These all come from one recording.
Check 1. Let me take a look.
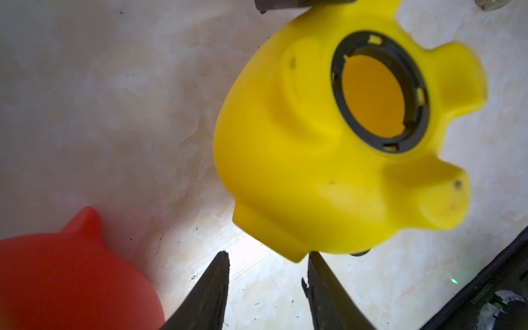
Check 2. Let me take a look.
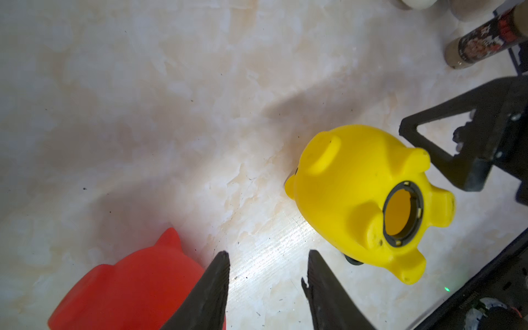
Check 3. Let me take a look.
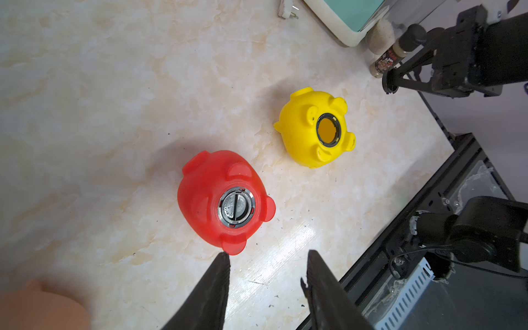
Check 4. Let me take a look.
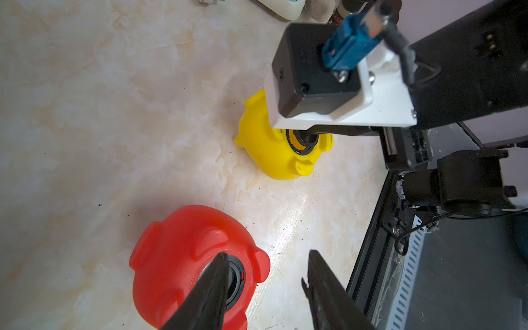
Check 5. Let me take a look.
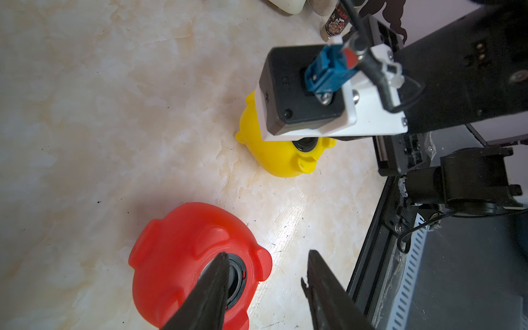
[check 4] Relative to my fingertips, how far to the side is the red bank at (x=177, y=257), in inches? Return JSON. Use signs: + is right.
{"right_in": -2.8}
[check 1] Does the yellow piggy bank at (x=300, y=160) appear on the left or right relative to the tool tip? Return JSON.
{"answer": "right"}
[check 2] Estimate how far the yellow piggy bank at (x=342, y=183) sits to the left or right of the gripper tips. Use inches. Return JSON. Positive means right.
{"right_in": 2.0}
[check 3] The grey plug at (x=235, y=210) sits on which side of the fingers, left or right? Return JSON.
{"answer": "left"}
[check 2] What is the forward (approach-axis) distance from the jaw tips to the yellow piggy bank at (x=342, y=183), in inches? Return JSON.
{"answer_in": 1.5}
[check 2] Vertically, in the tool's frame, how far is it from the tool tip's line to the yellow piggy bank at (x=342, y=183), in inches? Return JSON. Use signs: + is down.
{"down_in": -0.8}
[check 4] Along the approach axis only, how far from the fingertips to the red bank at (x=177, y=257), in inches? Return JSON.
{"answer_in": 1.4}
